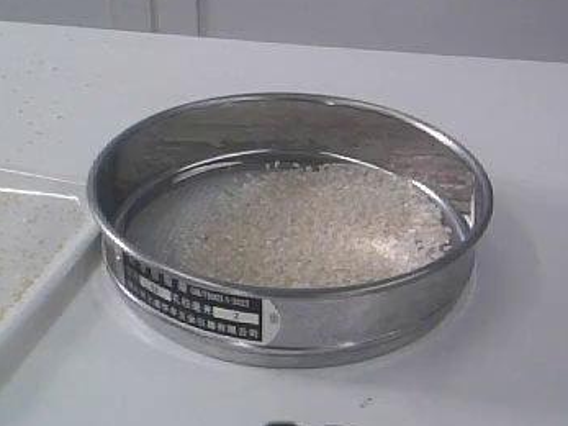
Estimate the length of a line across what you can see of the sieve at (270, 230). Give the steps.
Actual size: about 17.6 cm
Opposite edges: (102, 230), (483, 230)
Apparent size = 483 - 102 = 381 px
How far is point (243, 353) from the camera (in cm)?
35.8
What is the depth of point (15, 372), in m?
0.35
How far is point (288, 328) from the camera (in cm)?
34.3
